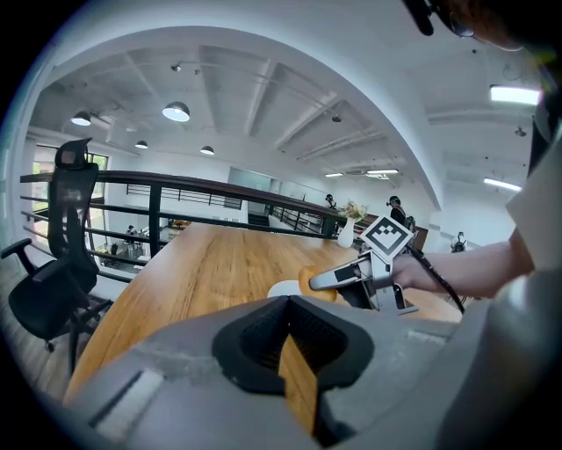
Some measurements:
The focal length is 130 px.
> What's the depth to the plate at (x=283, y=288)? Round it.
The plate at (x=283, y=288) sits about 0.30 m away.
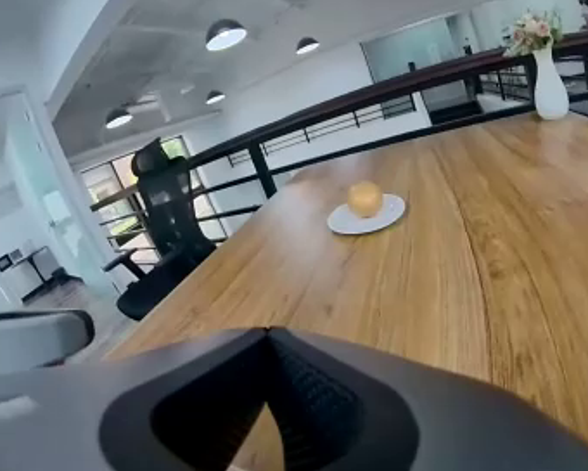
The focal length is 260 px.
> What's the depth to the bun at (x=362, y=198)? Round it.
The bun at (x=362, y=198) sits about 0.48 m away.
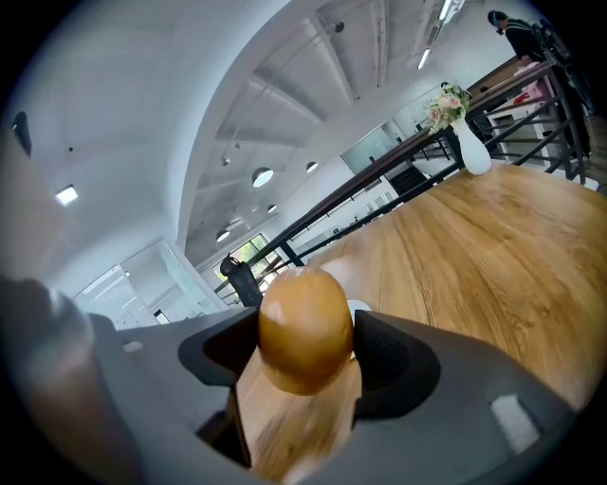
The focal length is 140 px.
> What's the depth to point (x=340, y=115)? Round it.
Point (x=340, y=115) sits about 4.17 m away.
